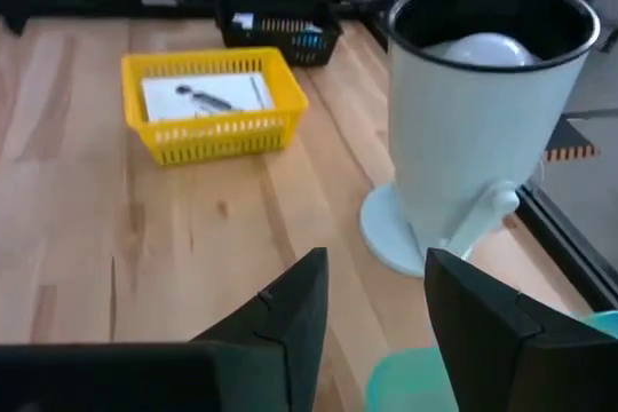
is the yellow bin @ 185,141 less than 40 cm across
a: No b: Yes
b
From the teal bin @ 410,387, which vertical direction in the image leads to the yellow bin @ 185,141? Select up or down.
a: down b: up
b
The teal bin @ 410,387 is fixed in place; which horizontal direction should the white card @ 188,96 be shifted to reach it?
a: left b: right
b
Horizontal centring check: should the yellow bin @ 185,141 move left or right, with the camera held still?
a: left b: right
b
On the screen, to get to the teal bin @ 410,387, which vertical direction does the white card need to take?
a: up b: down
b
